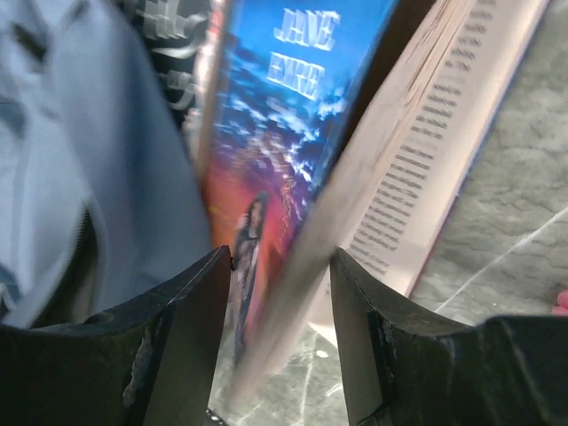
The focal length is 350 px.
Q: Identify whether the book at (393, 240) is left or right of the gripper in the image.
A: My answer: right.
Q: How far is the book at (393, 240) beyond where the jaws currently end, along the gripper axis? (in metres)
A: Approx. 0.032 metres.
